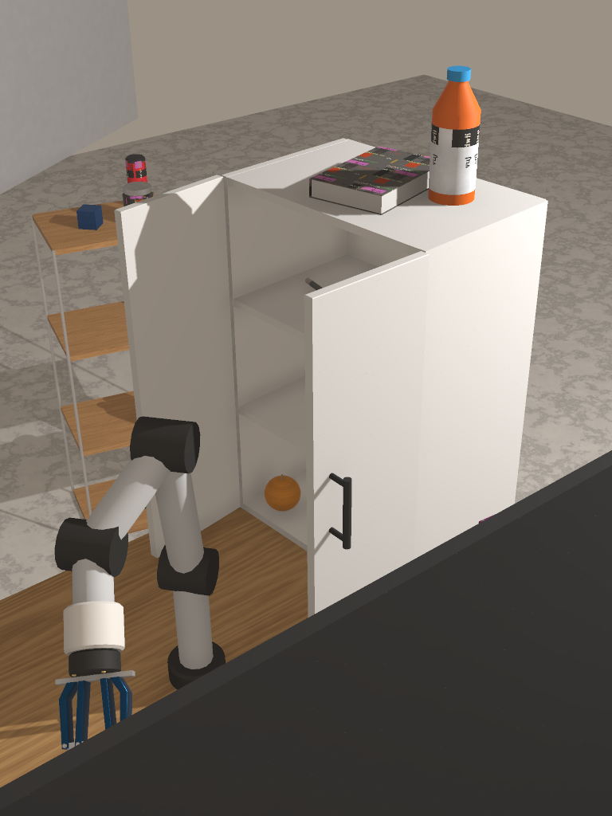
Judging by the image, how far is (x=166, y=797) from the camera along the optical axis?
0.977 metres

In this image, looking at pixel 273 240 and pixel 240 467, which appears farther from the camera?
pixel 240 467

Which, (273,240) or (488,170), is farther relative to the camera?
(488,170)

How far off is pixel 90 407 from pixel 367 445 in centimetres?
197.1

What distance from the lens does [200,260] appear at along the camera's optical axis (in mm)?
1582

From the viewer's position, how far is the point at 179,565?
138.7cm

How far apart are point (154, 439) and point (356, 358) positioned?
25.8 centimetres

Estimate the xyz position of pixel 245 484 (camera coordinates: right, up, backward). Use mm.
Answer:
(-104, -131, -1839)

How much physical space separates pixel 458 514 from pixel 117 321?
1652mm

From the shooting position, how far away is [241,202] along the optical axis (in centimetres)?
159.2

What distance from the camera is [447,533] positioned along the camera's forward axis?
5.279 ft

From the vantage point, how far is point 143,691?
1.501m

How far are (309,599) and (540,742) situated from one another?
360 mm

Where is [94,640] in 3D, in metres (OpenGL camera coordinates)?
(-0.233, -0.255, -1.190)

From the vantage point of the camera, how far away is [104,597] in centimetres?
122.3

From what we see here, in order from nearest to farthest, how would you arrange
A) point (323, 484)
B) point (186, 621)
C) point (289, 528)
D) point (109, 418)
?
1. point (323, 484)
2. point (186, 621)
3. point (289, 528)
4. point (109, 418)

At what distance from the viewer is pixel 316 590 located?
1.428 metres

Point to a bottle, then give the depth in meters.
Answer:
[454, 141], 1.403 meters
